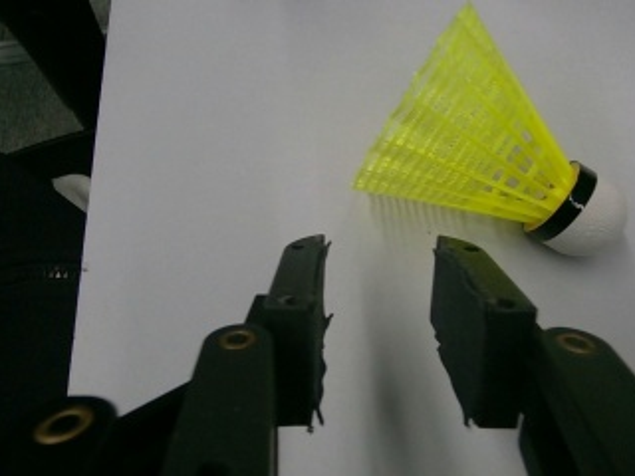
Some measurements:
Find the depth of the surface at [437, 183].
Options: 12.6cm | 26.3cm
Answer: 12.6cm
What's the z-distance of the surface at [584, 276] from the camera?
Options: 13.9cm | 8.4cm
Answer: 13.9cm
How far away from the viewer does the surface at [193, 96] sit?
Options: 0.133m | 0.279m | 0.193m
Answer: 0.193m
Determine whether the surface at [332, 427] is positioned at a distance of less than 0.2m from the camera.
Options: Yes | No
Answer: Yes
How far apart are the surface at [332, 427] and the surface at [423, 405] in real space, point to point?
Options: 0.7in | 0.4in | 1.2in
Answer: 1.2in
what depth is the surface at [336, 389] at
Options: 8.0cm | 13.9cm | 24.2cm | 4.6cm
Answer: 13.9cm
